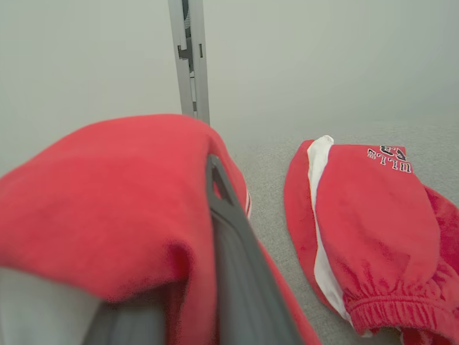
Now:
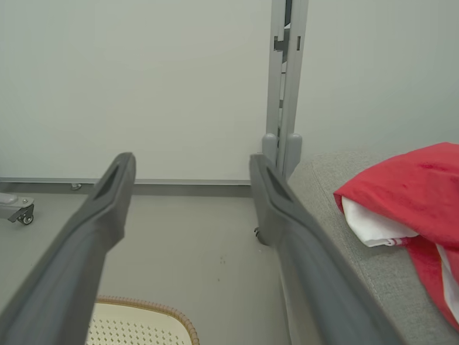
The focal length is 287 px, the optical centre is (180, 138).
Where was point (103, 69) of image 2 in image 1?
[8, 92]
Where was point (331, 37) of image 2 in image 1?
[229, 42]
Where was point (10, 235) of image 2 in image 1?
out of view
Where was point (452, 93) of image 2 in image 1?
[338, 82]
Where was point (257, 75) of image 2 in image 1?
[168, 83]
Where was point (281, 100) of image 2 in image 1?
[194, 102]
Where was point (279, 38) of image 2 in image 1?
[182, 47]
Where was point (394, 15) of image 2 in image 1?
[279, 18]
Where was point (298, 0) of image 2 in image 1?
[194, 10]
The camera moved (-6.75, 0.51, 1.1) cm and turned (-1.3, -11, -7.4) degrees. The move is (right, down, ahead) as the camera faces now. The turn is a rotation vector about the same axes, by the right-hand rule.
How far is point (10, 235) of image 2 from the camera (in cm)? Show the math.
Match in image 1: out of view, so can't triangulate
Depth ≈ 86.8 cm
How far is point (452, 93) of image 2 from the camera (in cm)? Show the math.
Match in image 1: (338, 82)
Lens distortion: too large to triangulate
Depth ≈ 69.5 cm
